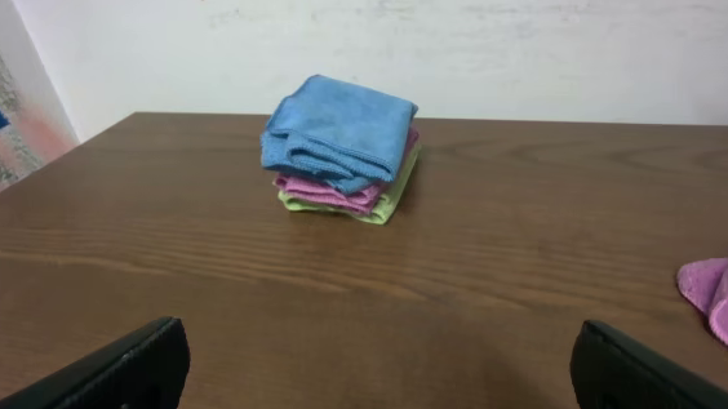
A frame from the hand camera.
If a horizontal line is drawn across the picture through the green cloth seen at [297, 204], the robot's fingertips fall below it.
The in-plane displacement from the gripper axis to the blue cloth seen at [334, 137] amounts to 3.7 cm left and 5.0 cm down.
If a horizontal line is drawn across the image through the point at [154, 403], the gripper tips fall above it.
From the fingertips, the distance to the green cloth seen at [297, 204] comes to 34.1 cm.
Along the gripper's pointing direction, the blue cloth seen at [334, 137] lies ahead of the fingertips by 28.8 cm.
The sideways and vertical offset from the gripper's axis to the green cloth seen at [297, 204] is 8.0 cm left and 12.7 cm down.
